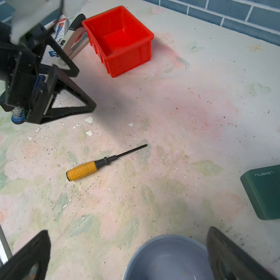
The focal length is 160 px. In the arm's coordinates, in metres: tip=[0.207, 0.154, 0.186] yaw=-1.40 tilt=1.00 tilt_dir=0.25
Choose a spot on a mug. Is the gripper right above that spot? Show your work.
Mug: at (169, 256)
Spot straight below the gripper: (137, 239)
Gap right in the image ≈ 0.043 m
Gap up in the image ≈ -0.020 m
Image right, in the arm's axes = (cos(yaw), sin(yaw)) = (cos(-1.40), sin(-1.40)) = (0.170, -0.985)
Image up, in the arm's axes = (-sin(yaw), cos(yaw)) = (0.985, 0.170)
Move = gap right × image right + gap up × image up = 0.043 × (0.170, -0.985) + (-0.020) × (0.985, 0.170) = (-0.012, -0.046) m
Target = tip + move = (0.207, 0.154) + (-0.012, -0.046) = (0.195, 0.108) m
Length of the move = √((-0.012)² + (-0.046)²) = 0.048 m
Lined up (within 0.02 m)? 0.048 ≥ 0.02, so no
